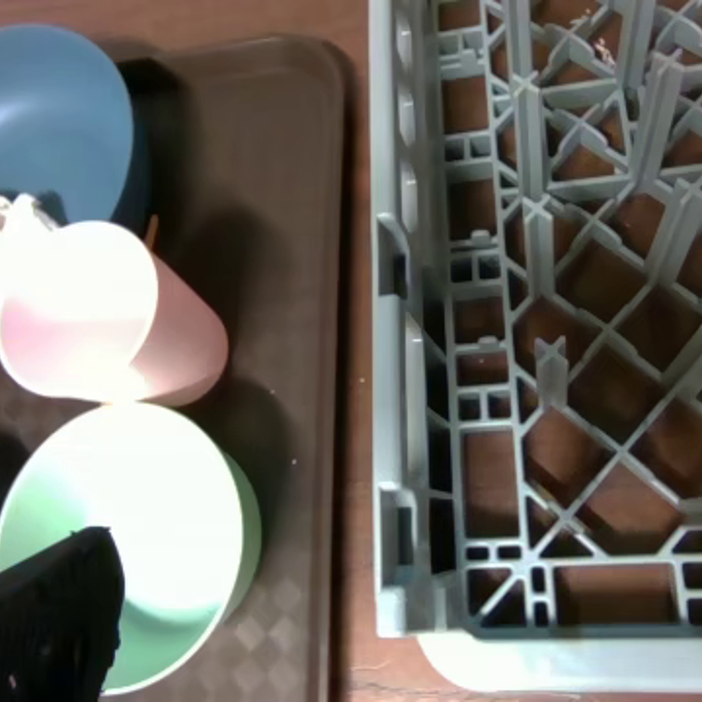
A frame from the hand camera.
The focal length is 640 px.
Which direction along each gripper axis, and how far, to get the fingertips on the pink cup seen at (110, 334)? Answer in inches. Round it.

Shift 6 in to the left, 2 in down and 8 in forward.

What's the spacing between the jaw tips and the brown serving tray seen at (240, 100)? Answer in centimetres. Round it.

Approximately 36 cm.

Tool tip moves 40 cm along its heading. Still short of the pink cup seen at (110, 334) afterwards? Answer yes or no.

No

